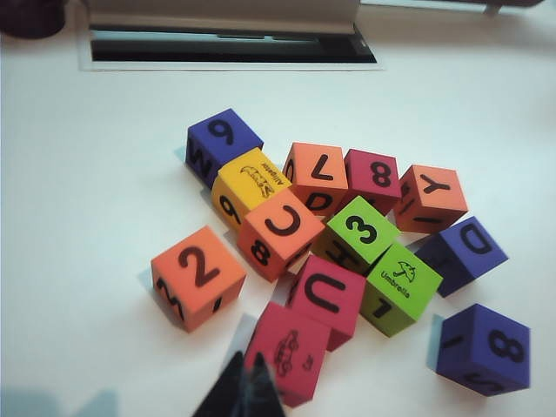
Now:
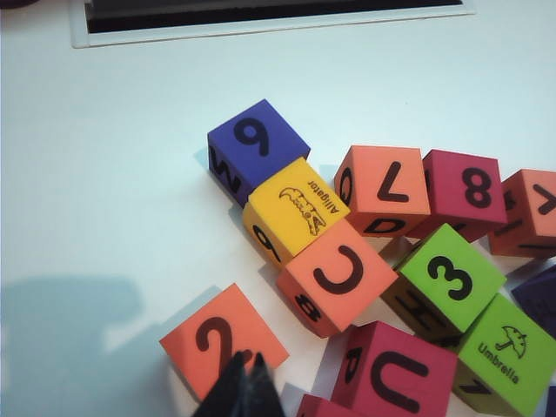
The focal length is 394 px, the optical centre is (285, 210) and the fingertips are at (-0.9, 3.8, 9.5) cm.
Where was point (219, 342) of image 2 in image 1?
[195, 263]
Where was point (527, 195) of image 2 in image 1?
[416, 181]
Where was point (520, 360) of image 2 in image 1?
[411, 283]
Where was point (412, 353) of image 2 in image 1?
[334, 275]
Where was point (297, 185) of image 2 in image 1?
[253, 165]
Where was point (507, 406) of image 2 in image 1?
[402, 313]
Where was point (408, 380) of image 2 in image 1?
[331, 291]
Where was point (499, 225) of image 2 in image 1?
[396, 200]
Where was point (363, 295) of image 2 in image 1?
[300, 238]
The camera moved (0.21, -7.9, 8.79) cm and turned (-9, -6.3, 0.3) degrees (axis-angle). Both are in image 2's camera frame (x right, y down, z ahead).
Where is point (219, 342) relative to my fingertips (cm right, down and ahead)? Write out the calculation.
Same point in image 1: (195, 263)
Lens distortion: small
Without the rotation = (195, 263) rotated by (9, 6.3, -0.3) degrees = (240, 201)
Disparity in y = 201 - 342 = -141 px
Pixels from centre = 201 - 210 = -9 px
Depth = (focal length * move down - pixels from centre * move ahead) / disparity = (394 * (-7.9) - (-9) * 8.79) / (-141) = (-3112.6 - (-79.11)) / (-141) = -3033.49 / (-141) = 21.5 cm
Right of the camera = (x - centre x) * depth / focal length = (219 - 285) * 21.5 / 394 = -3.6 cm
Down from the camera = (y - centre y) * depth / focal length = (342 - 210) * 21.5 / 394 = 7.2 cm
Offset = (right, down, depth) - fingertips = (-3.6, 7.2, 21.5) - (-0.9, 3.8, 9.5) = (-2.7, 3.4, 12.0) cm
Would closing now pinch that exact spot? no
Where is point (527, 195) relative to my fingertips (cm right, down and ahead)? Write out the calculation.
Same point in image 1: (416, 181)
Lens distortion: small
Without the rotation = (416, 181) rotated by (9, 6.3, -0.3) degrees = (470, 114)
Disparity in y = 114 - 195 = -81 px
Pixels from centre = 114 - 210 = -96 px
Depth = (focal length * move down - pixels from centre * move ahead) / disparity = (394 * (-7.9) - (-96) * 8.79) / (-81) = (-3112.6 - (-843.84)) / (-81) = -2268.76 / (-81) = 28.0 cm
Right of the camera ≈ 17.0 cm
Down from the camera ≈ -1.0 cm
Offset = (right, down, depth) - fingertips = (17.0, -1.0, 28.0) - (-0.9, 3.8, 9.5) = (17.9, -4.8, 18.5) cm
Would closing now pinch that exact spot? no
